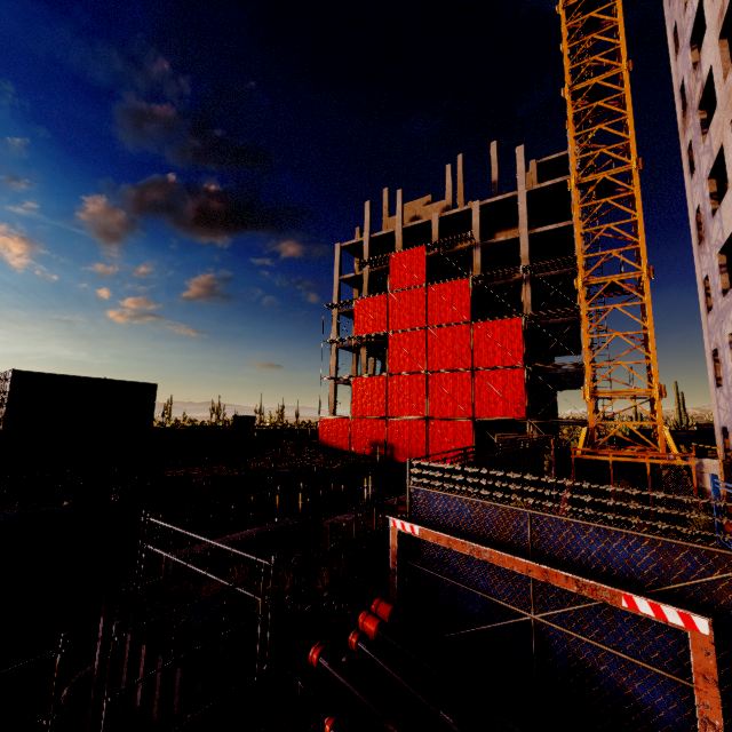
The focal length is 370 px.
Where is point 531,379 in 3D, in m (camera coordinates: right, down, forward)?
(13.18, 1.05, 29.19)

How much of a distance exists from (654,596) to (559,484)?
1364 centimetres

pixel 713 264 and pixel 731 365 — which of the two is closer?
pixel 731 365

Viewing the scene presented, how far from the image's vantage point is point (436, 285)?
107 ft

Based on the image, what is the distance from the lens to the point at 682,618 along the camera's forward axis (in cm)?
293

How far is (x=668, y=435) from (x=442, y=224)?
29.3 m

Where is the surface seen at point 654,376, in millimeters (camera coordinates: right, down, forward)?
(11602, 436, 14703)

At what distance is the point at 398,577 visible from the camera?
691cm

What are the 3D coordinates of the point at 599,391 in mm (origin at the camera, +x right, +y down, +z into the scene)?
(10020, 1102, 15680)

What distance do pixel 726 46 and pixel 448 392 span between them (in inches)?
922

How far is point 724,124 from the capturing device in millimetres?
15539

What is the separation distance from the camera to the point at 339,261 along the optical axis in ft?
138

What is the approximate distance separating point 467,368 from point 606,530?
88.9 feet

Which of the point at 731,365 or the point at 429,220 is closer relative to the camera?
the point at 731,365

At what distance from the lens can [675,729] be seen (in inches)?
124

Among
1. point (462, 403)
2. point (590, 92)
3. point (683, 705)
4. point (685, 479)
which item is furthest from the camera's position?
point (462, 403)

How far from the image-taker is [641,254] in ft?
51.3

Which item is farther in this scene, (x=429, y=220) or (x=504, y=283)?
(x=429, y=220)

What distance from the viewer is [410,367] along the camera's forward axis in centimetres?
3300

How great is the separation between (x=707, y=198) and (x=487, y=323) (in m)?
14.3

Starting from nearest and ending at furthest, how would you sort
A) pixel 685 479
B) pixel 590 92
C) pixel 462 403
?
pixel 685 479
pixel 590 92
pixel 462 403

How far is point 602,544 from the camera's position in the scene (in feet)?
12.1

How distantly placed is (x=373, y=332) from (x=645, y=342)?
22500 millimetres
